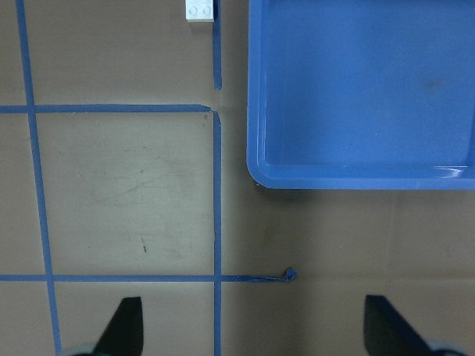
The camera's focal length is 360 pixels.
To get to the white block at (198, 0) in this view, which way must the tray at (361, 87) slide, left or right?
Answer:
left
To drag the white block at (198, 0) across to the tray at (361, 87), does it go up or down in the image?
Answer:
down
